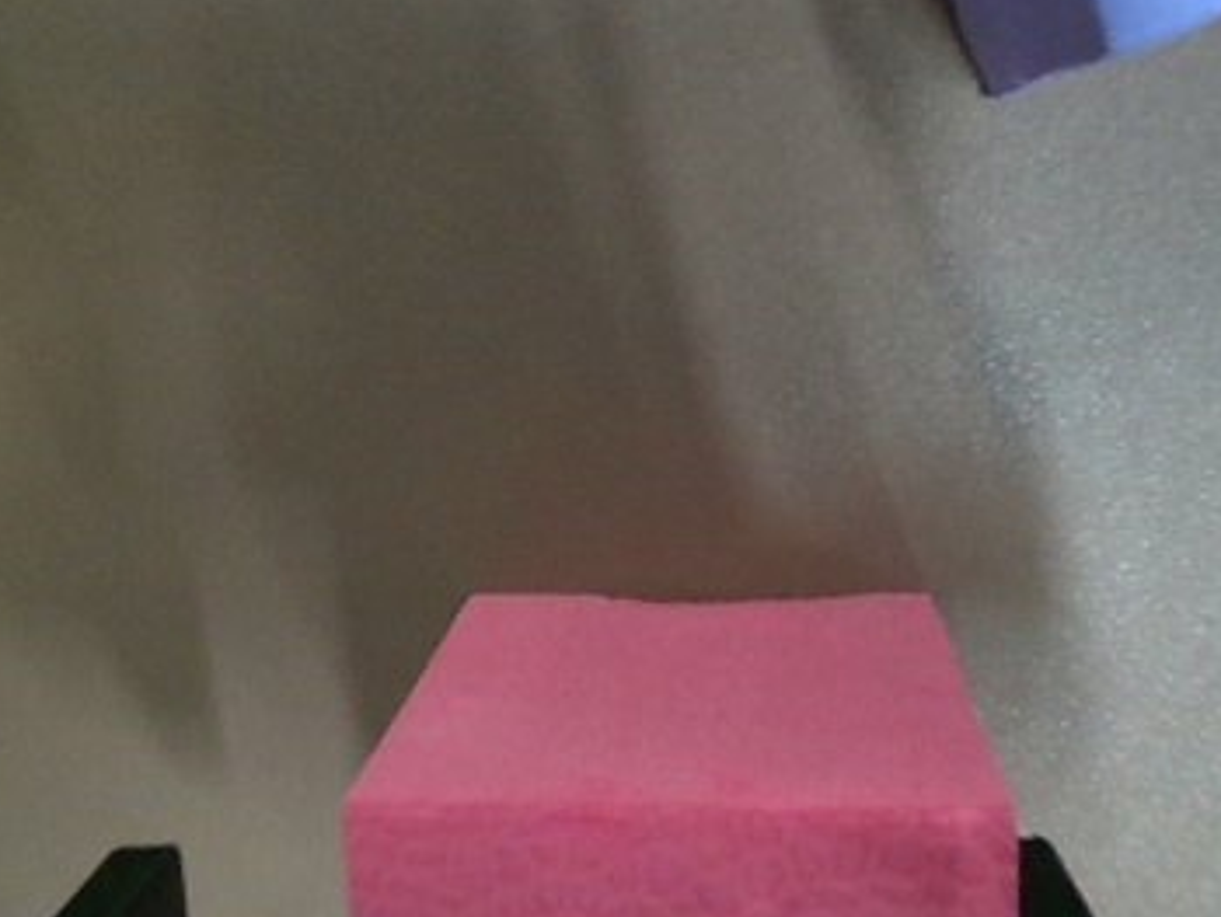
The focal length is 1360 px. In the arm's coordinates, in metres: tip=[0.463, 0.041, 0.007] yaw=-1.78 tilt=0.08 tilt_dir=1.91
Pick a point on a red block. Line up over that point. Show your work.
Red block: pixel (688, 890)
Spot straight below the gripper: (590, 859)
Error right in the picture ~ 0.014 m
Error up in the picture ~ 0.021 m (measured in the arm's xy plane; from this camera angle, the point appears below the landing spot)
Picture right, in the arm's axes = (cos(yaw), sin(yaw)) = (cos(-1.78), sin(-1.78)) = (-0.208, -0.978)
Picture up, in the arm's axes = (-sin(yaw), cos(yaw)) = (0.978, -0.208)
Move = error right * picture right + error up * picture up = 0.014 * (-0.208, -0.978) + 0.021 * (0.978, -0.208) = (0.018, -0.018) m
New position = tip + move = (0.463, 0.041) + (0.018, -0.018) = (0.481, 0.023) m
Length of the move = sqrt(0.018**2 + (-0.018)**2) = 0.025 m
Lined up before moving (within 0.02 m)? 0.025 >= 0.02, so no
